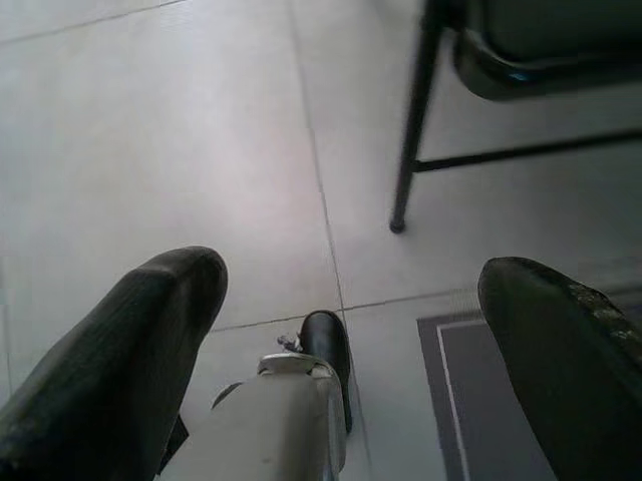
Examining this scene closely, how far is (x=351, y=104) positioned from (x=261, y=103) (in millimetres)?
146

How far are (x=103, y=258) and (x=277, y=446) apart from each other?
59.7cm

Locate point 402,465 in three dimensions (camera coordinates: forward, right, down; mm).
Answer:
(606, 123, 347)

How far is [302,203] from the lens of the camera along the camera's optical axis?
639mm

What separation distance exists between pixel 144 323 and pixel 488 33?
0.262 metres

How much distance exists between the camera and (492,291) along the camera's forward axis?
99 millimetres

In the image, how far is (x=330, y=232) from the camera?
0.631 metres

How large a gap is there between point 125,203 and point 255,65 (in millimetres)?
313

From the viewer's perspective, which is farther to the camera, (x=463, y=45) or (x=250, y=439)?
(x=463, y=45)

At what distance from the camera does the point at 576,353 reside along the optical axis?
67 mm

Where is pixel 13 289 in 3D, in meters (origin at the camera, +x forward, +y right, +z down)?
(0.688, -0.527, 0.091)

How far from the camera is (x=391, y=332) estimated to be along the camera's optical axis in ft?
2.016

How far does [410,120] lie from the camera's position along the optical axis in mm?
369

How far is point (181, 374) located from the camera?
7.9 cm

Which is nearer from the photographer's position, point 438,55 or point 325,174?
point 438,55

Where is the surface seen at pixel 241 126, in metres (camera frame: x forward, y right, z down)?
(0.656, -0.130, -0.177)

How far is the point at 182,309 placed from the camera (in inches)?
3.00

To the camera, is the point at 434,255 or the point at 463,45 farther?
the point at 434,255

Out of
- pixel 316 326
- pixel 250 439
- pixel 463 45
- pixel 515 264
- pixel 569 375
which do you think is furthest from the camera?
pixel 316 326

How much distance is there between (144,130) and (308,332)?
0.427 m

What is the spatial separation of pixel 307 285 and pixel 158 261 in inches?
21.84

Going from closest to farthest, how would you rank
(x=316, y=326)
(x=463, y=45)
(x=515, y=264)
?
(x=515, y=264), (x=463, y=45), (x=316, y=326)

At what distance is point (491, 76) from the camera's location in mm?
255
